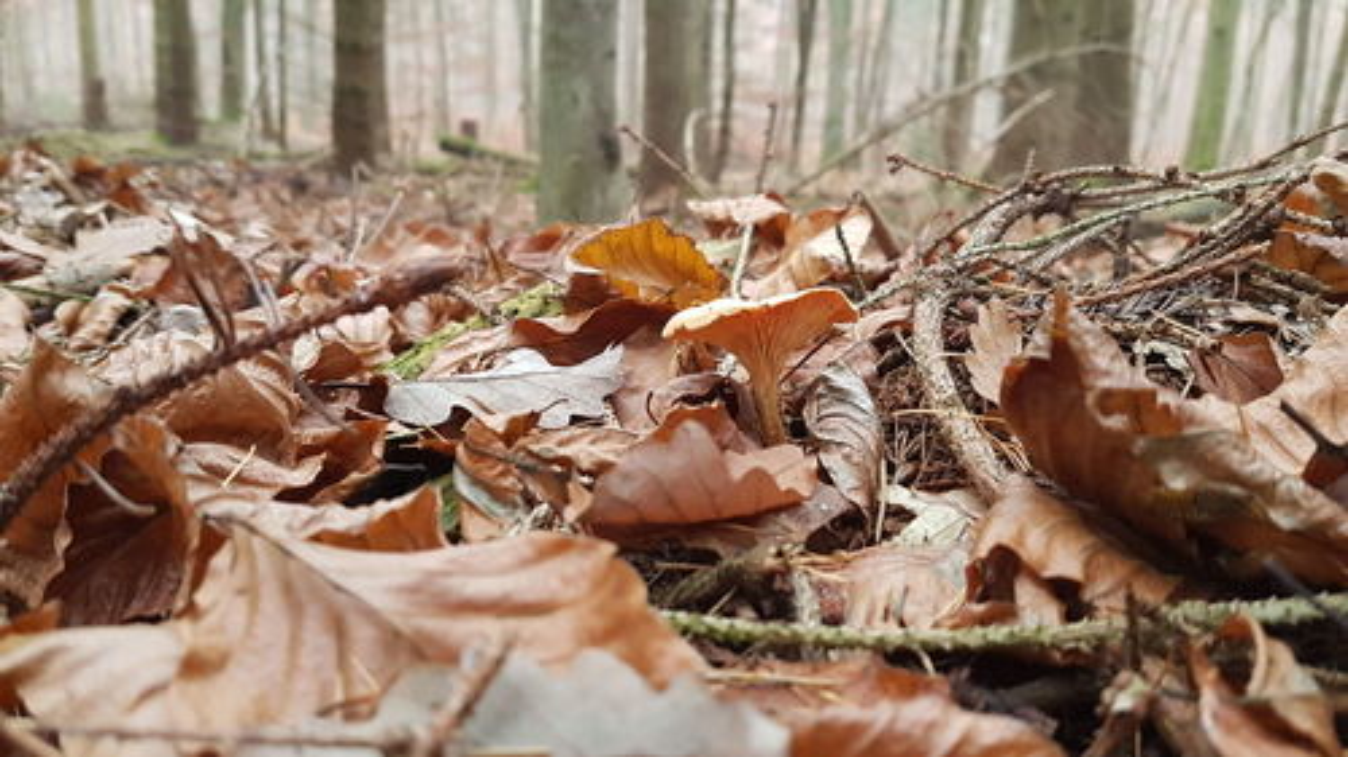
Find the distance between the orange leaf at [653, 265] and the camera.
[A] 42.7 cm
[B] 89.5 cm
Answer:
A
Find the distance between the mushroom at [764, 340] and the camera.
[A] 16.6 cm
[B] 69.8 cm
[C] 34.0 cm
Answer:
C
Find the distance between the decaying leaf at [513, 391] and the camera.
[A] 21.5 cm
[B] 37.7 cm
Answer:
B
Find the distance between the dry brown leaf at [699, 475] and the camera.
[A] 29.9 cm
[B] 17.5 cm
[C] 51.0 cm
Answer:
A
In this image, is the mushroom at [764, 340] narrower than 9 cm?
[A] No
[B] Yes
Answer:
B
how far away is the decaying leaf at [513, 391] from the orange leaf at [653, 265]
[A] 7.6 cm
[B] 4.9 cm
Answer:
A
